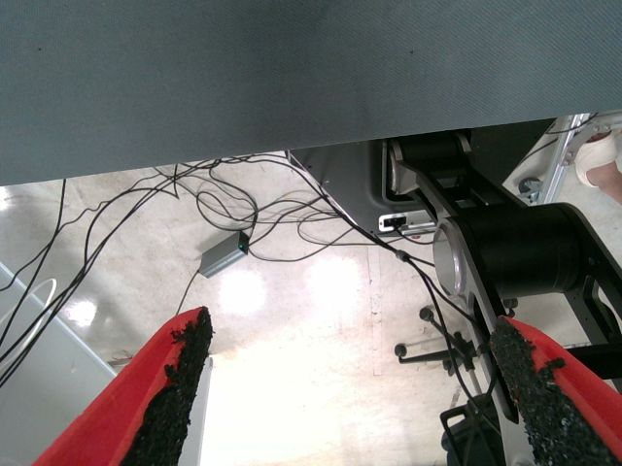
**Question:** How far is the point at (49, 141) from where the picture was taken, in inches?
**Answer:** around 7.1 inches

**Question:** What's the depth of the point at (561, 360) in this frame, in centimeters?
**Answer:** around 7.5 centimeters

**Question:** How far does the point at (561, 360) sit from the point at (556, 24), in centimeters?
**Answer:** around 15.5 centimeters

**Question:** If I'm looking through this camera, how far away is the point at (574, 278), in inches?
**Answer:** around 18.3 inches

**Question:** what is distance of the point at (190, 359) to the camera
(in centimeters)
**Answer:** around 8.0 centimeters

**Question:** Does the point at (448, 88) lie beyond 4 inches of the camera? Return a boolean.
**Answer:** true

